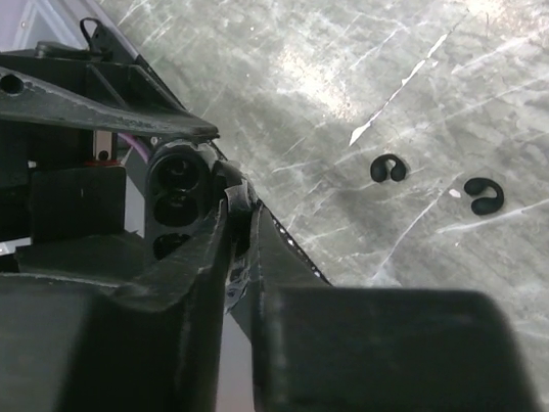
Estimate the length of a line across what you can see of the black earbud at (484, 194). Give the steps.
Actual size ≈ 2.5 cm
Edge pixels: (479, 178), (491, 213)
Apparent size = √((491 − 479)² + (213 − 178)²) = 37 px
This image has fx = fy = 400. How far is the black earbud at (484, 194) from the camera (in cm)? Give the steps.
Distance from the camera = focal length × actual size / apparent size = 400 × 2.5 / 37 = 27.0 cm
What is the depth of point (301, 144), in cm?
36.8
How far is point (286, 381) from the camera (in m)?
0.029
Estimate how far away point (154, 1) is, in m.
0.467
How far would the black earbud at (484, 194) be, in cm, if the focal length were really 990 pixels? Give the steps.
Distance from the camera = focal length × actual size / apparent size = 990 × 2.5 / 37 = 66.9 cm
